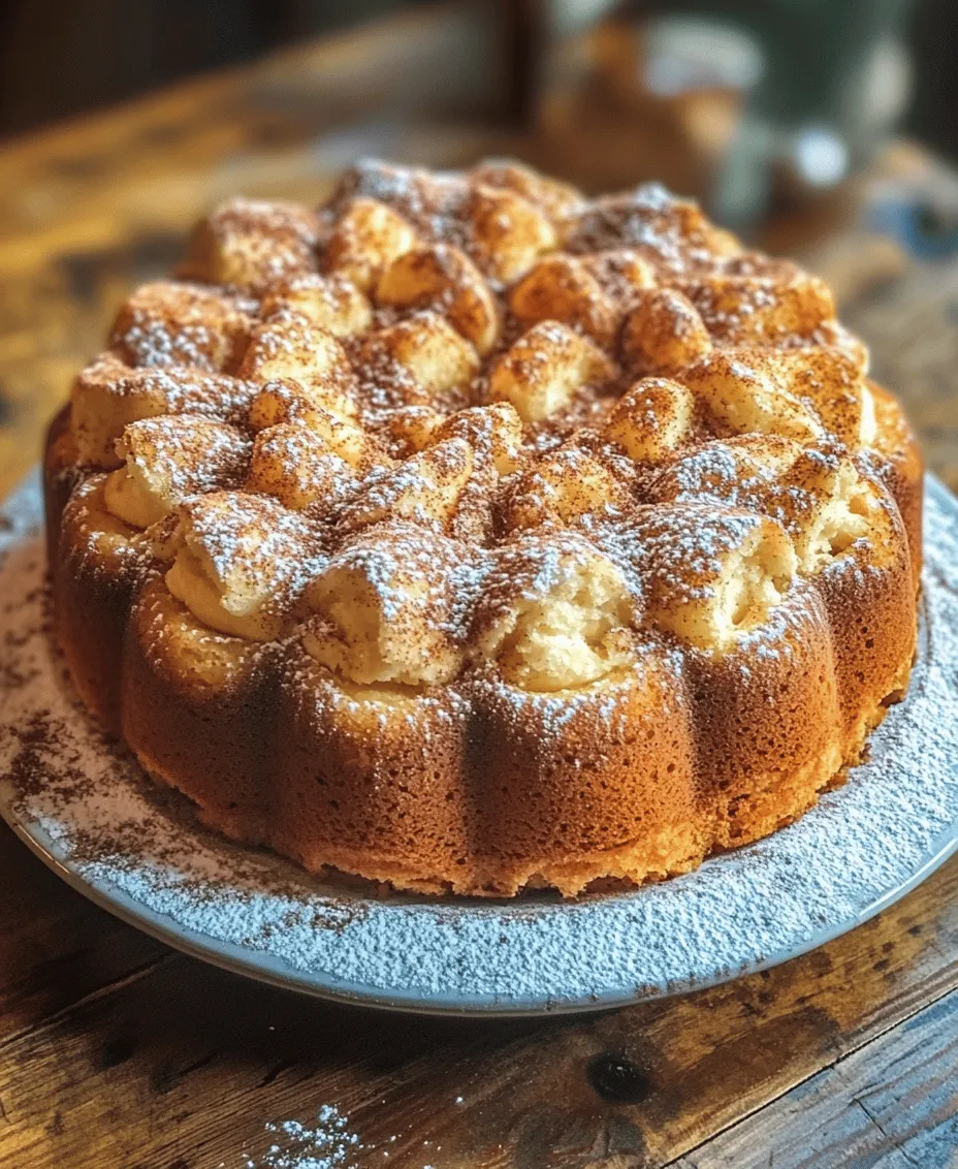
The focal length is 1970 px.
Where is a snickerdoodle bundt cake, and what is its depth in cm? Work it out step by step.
Position in the image: (485, 530)
Edges: (46, 495), (917, 570)
Apparent size = sqrt((917 - 46)^2 + (570 - 495)^2) = 874 px
Actual size ≈ 24.0 cm
Depth = focal length * actual size / apparent size = 1970 * 24.0 / 874 = 54.1 cm
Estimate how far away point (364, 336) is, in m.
0.623
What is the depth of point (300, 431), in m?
0.549
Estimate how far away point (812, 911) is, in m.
0.509
